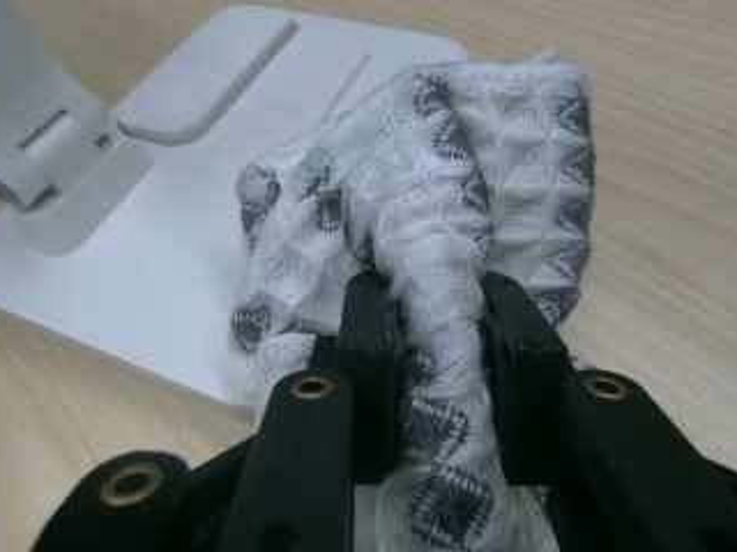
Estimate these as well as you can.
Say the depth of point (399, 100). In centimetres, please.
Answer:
9.8 centimetres
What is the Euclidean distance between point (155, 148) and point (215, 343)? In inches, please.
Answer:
4.0 inches
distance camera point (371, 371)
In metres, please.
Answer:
0.071 metres
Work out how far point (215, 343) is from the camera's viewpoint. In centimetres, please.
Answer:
14.8 centimetres
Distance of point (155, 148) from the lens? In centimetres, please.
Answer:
20.7 centimetres
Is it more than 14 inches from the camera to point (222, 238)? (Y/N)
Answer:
N
